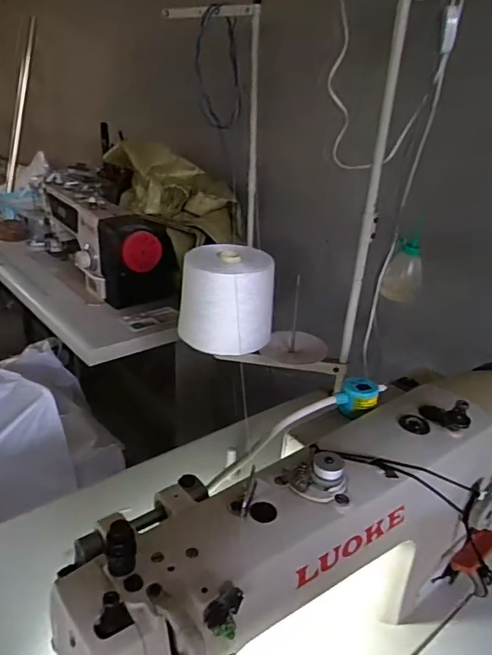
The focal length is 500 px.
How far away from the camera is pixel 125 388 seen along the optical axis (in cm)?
202.3

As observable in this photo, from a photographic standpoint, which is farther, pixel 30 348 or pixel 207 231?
pixel 30 348

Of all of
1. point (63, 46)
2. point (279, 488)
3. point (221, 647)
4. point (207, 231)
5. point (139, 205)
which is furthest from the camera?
point (63, 46)

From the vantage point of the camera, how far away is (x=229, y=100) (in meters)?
1.24

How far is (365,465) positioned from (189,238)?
87.3 cm

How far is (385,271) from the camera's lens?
86.1cm

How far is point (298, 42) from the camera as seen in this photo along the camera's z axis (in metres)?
1.41

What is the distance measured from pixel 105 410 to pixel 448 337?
1.50 metres

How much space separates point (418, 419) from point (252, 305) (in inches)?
15.41

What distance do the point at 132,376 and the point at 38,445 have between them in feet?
3.06

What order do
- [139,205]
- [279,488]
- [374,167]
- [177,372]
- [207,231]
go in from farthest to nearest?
[177,372] → [139,205] → [207,231] → [374,167] → [279,488]

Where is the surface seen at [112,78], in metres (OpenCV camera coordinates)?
(-0.636, -1.194, 2.397)

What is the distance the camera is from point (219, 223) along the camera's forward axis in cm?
124.2

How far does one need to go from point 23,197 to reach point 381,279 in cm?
170.2

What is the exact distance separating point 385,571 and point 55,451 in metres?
0.78

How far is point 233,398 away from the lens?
4.844 ft

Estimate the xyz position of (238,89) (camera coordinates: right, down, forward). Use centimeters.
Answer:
(-1.7, -58.1, 122.0)

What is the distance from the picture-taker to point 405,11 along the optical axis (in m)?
0.68

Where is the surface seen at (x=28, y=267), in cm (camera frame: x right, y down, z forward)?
(-67.8, -18.6, 156.3)

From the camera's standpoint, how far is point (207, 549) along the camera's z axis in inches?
13.57

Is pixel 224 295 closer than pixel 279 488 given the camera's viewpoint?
No

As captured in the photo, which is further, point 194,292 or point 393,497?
point 194,292

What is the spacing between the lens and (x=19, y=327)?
246.2 cm
